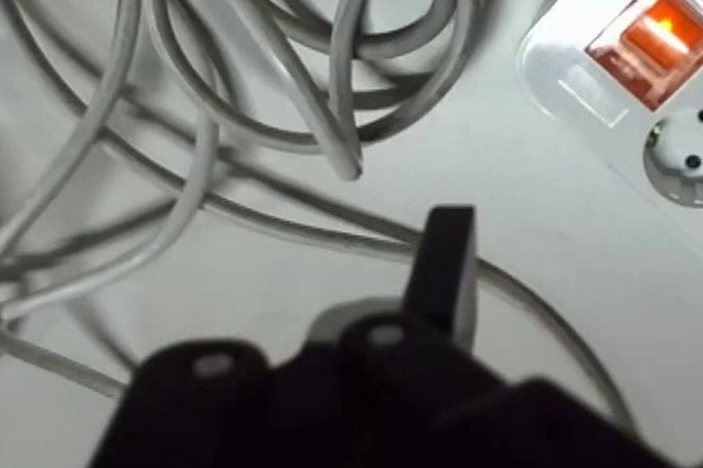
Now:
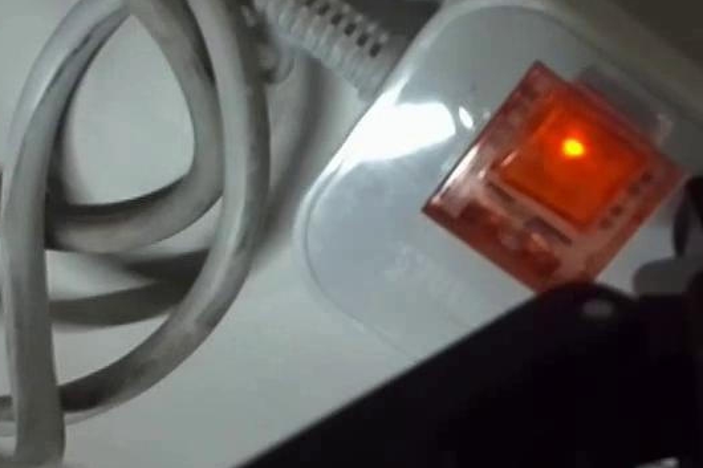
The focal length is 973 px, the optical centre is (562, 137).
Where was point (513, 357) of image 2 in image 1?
on the gripper
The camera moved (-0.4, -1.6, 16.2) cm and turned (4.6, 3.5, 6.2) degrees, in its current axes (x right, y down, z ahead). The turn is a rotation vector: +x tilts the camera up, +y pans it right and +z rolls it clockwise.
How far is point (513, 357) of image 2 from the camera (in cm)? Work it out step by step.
Match in image 1: it moves with the camera, so can't triangulate
Depth ≈ 11.0 cm
